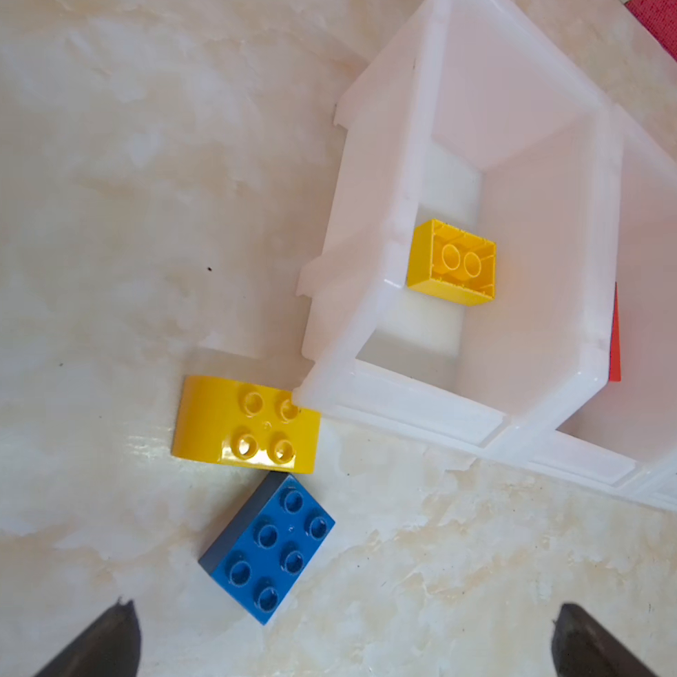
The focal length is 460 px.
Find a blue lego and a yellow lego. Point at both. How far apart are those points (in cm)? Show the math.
Blue lego: at (255, 558), depth: about 18.6 cm
Yellow lego: at (242, 423), depth: about 18.8 cm
Offset across the image: about 5.1 cm
Depth offset = 18.8 - 18.6 = 0.2 cm
Straight-line distance = sqrt(offset across the image^2 + depth offset^2) = sqrt(5.1^2 + 0.2^2) = 5.1 cm
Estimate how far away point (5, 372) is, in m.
0.17
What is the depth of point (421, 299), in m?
0.27
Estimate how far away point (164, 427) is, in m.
0.19
